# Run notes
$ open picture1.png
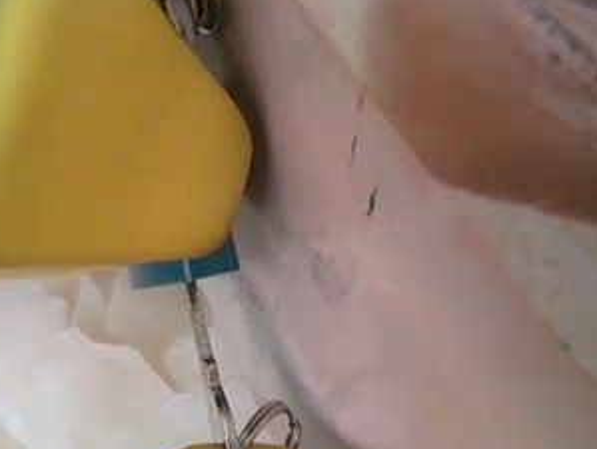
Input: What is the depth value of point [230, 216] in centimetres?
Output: Point [230, 216] sits about 8.7 cm away.
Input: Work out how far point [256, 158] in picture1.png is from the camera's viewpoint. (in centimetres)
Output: About 9.4 cm.
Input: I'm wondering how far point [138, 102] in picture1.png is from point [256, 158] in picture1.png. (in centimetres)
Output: They're about 2.5 cm apart.
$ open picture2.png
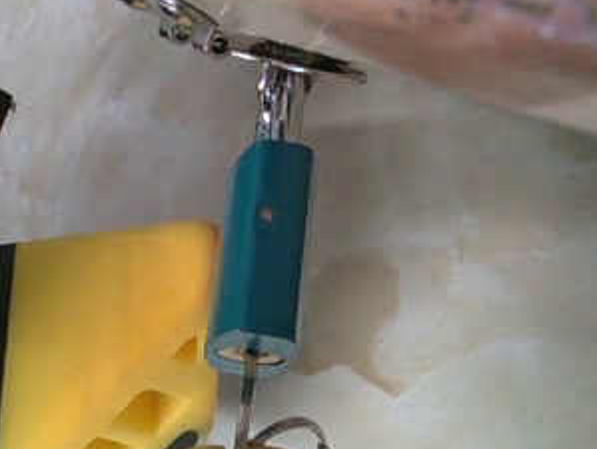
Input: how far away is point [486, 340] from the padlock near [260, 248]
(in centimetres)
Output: I get 6.3 cm.
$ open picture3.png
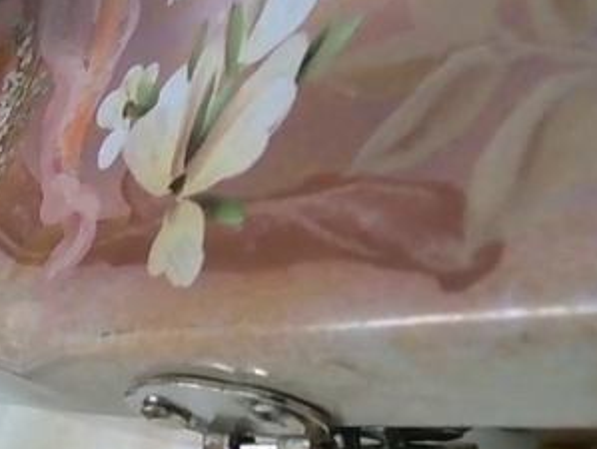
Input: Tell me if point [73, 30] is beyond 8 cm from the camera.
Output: yes
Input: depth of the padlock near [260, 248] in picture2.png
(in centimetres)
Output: I'd estimate 9.1 cm.
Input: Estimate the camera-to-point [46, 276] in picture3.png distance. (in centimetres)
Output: Roughly 8.3 cm from the viewpoint.
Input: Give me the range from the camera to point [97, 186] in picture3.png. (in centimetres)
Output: Around 8.4 cm.
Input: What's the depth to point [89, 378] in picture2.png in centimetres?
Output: Depth: 13.2 cm.
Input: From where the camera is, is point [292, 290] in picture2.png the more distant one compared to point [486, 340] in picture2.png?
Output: no
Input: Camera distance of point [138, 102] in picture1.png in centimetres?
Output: It's 7.2 cm away.
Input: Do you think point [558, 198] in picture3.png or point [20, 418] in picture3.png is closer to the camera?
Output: Point [558, 198] in picture3.png is the nearer one.
